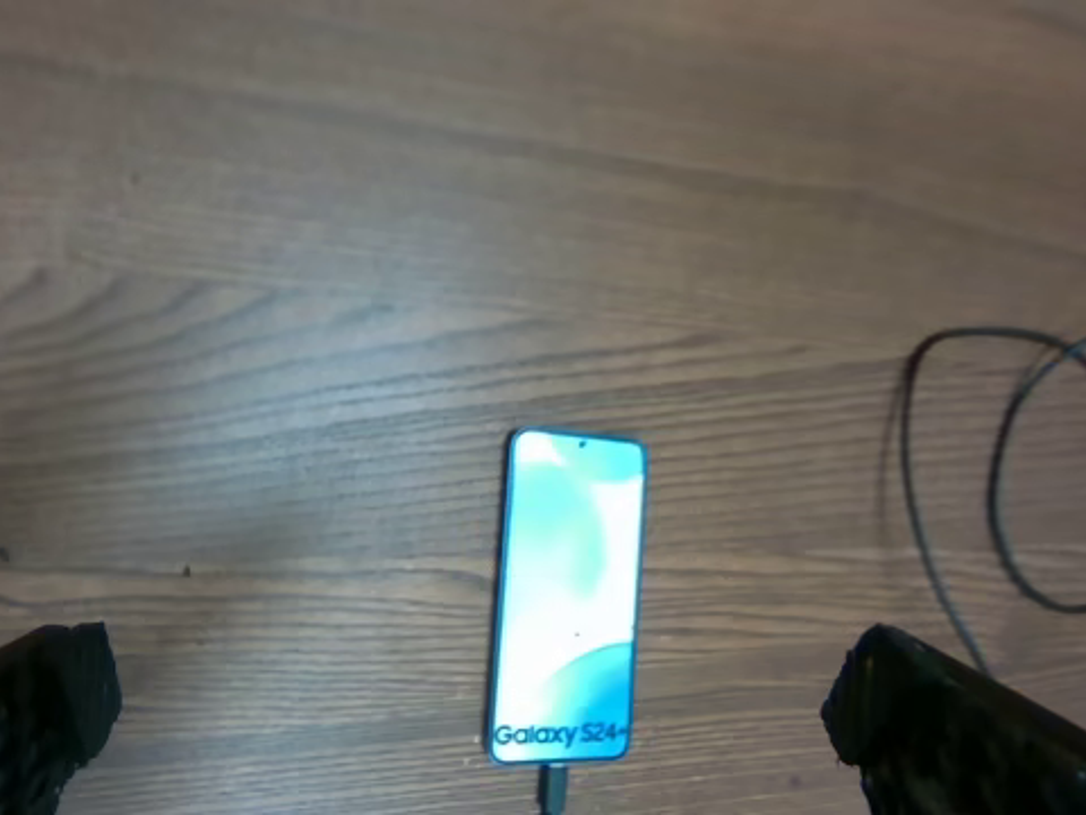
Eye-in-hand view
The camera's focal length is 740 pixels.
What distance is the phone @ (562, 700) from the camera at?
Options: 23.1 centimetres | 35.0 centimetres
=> 35.0 centimetres
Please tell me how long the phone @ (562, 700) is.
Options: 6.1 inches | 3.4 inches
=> 6.1 inches
